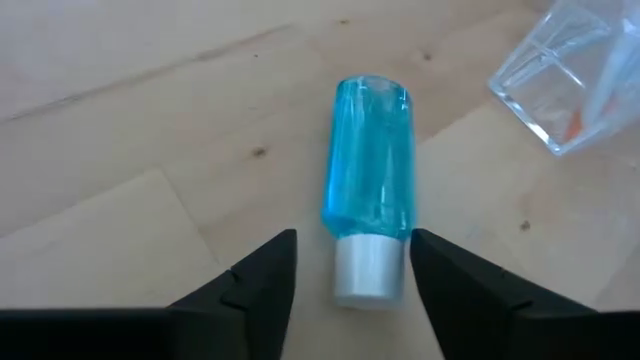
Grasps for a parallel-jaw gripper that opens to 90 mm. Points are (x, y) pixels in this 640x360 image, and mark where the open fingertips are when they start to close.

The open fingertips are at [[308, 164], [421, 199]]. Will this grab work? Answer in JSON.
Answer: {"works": true}

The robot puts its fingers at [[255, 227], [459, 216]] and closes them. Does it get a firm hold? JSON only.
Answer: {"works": true}

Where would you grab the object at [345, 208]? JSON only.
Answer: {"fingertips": [[294, 177], [431, 199]]}

